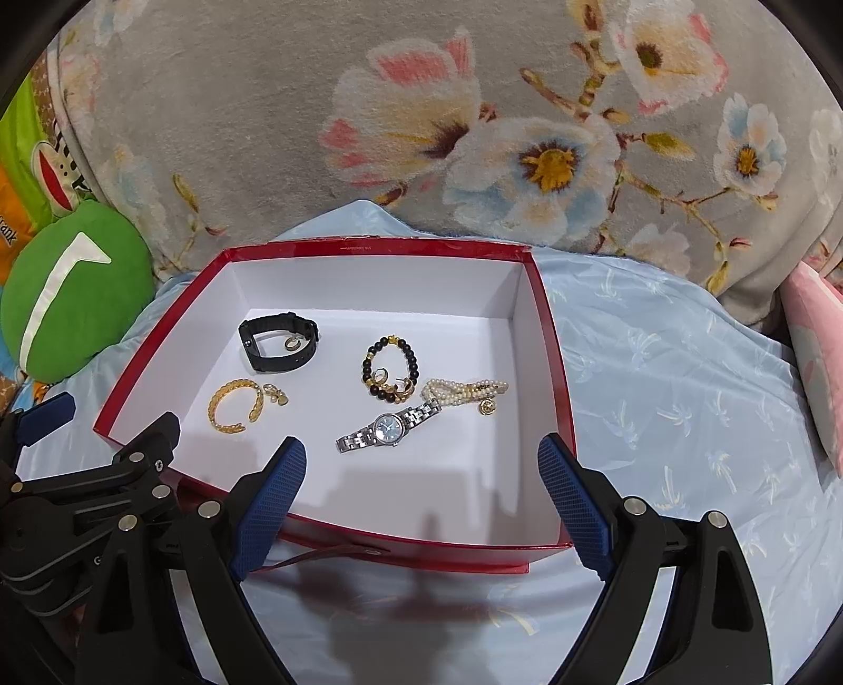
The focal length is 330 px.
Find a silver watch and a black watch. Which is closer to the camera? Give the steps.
Silver watch: pixel (388, 429), depth ≈ 25.0 cm
Black watch: pixel (303, 329), depth ≈ 31.9 cm
Comparison: 25.0 < 31.9
Answer: silver watch
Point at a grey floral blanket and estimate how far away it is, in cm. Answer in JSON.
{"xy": [454, 131], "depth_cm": 28.8}
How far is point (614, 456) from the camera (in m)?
0.24
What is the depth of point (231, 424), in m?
0.26
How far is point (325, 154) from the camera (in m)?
0.31
